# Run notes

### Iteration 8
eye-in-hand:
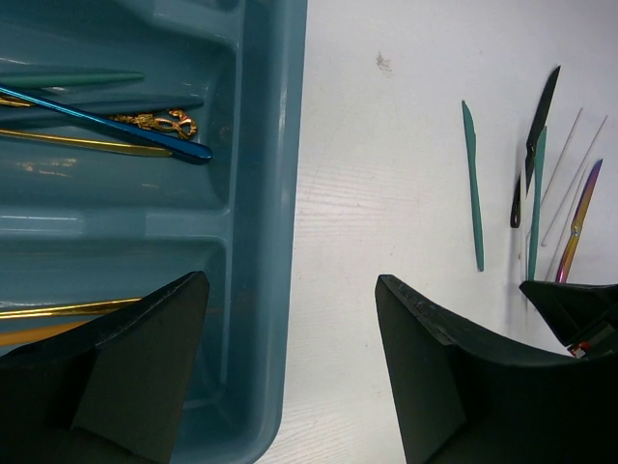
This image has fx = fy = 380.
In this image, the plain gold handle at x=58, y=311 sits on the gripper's left.
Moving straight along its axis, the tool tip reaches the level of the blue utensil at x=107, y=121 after 12 centimeters.

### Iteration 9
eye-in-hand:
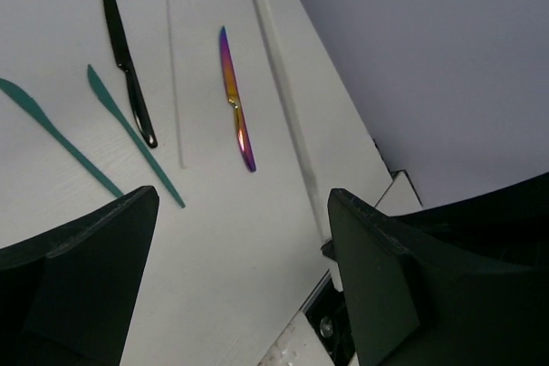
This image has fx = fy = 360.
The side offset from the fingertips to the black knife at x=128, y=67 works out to 14 centimeters left.

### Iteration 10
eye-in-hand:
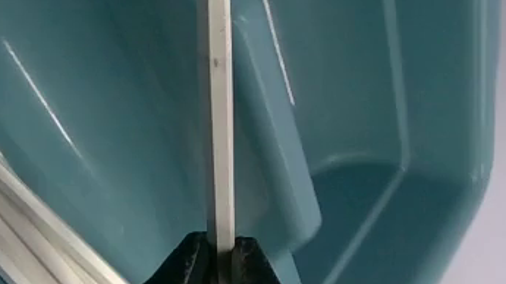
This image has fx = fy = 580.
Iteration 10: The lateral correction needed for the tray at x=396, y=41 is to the right.
